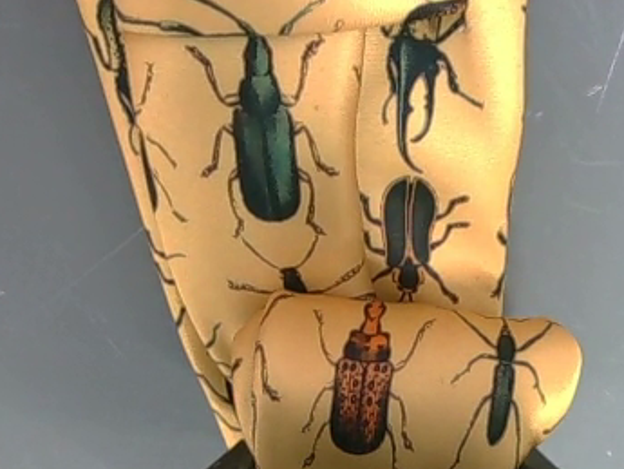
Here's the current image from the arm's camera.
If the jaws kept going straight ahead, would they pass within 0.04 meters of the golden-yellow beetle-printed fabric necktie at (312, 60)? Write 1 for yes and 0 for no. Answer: 0
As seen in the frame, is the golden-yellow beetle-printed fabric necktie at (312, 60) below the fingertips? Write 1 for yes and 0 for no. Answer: 0
